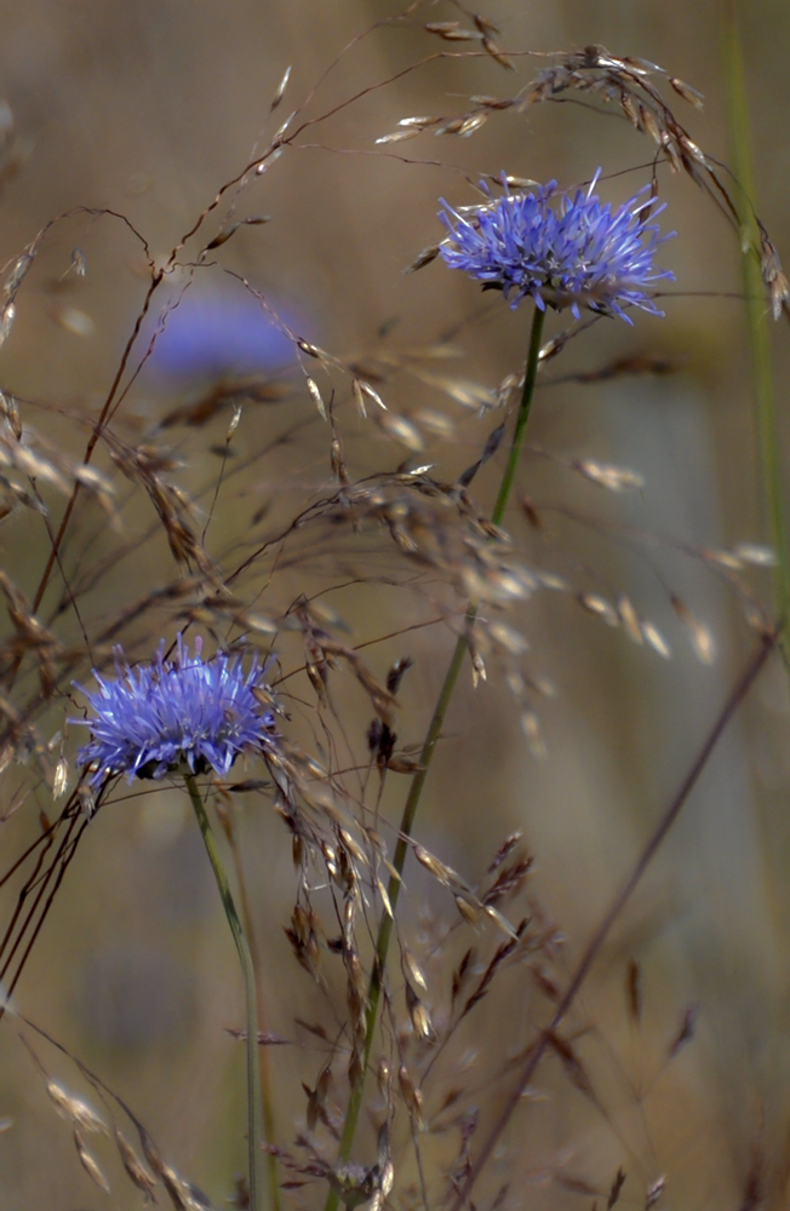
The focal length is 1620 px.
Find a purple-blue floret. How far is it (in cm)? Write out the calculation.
Location: (560, 248)
Edges: (448, 236), (674, 275)
Apparent span = √((674 − 448)² + (275 − 236)²) = 229 px
Actual span ≈ 2.7 cm
Depth = focal length × actual span ÷ apparent span = 1620 × 2.7 ÷ 229 = 19.1 cm
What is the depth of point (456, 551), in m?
0.157
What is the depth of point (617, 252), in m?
0.193
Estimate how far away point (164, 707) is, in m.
0.174
